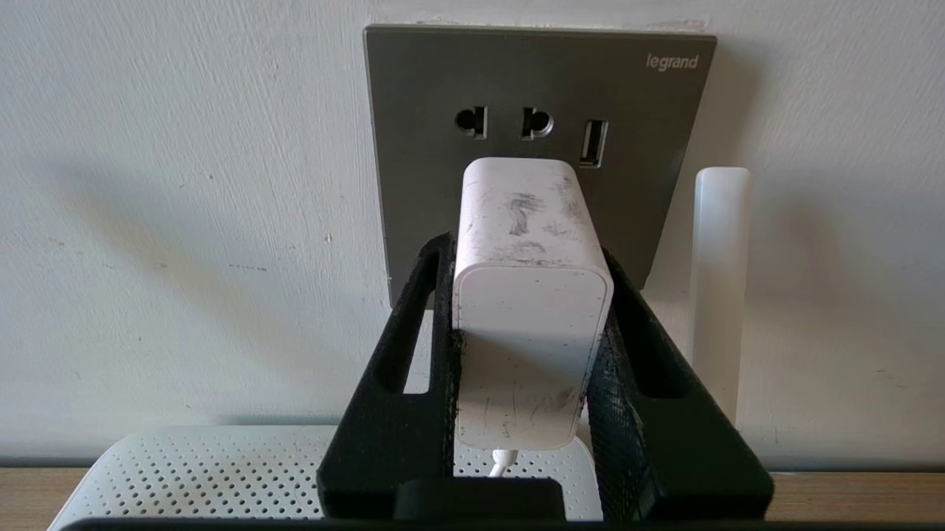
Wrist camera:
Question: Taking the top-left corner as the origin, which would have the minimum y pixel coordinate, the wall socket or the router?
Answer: The wall socket.

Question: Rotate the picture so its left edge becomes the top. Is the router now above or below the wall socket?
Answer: Above.

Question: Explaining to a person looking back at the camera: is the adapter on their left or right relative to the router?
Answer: Left.

